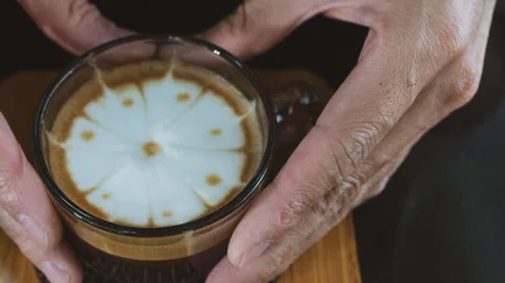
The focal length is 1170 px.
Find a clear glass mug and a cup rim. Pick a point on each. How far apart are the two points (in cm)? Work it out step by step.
Clear glass mug: pixel (203, 232), depth ≈ 39.0 cm
Cup rim: pixel (173, 228), depth ≈ 38.0 cm
Offset across the image ≈ 1.0 cm
Depth offset = 39.0 - 38.0 = 1.0 cm
Distance = √(offset across the image² + depth offset²) = √(1.0² + 1.0²) = 1.4 cm
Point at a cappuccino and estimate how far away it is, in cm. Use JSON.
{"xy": [155, 144], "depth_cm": 41.8}
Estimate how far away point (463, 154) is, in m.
0.495
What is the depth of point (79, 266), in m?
0.433
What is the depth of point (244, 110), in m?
0.432
